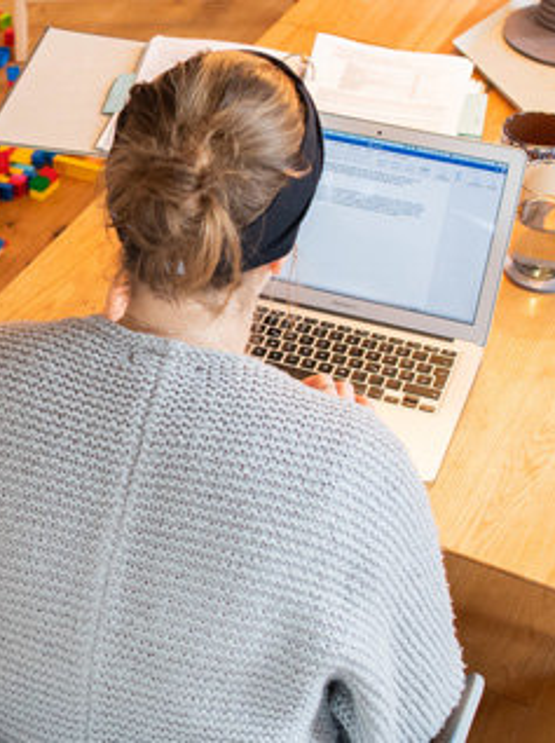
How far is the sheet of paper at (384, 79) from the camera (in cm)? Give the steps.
Edges: (307, 72), (485, 101)
Actual span ≈ 25.9 cm
Span in the image = √((485 - 307)² + (101 - 72)²) = 180 px
Focal length ≈ 1350 px
Distance from the camera = focal length · actual span / span in the image = 1350 · 25.9 / 180 = 194.2 cm
